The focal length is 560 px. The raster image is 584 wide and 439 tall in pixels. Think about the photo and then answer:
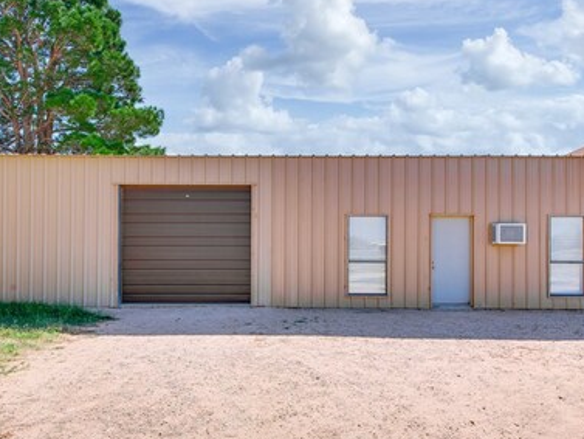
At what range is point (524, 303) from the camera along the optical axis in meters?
10.8

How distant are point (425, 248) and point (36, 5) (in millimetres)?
14646

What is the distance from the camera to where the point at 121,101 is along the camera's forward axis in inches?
796

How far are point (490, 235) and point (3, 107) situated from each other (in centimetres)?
1591

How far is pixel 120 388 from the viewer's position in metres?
5.21

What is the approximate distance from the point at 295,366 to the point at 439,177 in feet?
20.0

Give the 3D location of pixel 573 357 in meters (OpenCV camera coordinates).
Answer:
(3.38, 1.66, 6.65)

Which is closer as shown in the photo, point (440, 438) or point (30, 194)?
point (440, 438)

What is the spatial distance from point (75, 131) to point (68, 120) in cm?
40

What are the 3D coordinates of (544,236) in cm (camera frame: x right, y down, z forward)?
(489, 34, 1086)

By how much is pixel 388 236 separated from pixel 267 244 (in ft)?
7.69

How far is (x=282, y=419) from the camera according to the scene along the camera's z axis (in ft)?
14.2

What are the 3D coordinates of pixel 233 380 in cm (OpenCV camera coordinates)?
(-58, 159, 548)

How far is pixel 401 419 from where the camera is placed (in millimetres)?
4330

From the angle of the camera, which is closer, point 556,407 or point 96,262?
point 556,407

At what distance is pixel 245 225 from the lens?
11.3 metres

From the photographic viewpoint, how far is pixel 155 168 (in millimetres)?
11112

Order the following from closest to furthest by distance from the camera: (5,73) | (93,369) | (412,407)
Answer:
(412,407) → (93,369) → (5,73)

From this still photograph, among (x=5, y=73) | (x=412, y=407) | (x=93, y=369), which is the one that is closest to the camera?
(x=412, y=407)

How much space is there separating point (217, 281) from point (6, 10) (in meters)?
12.5

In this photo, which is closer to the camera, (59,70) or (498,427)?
(498,427)

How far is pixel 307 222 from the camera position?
1090 cm

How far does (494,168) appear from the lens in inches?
430
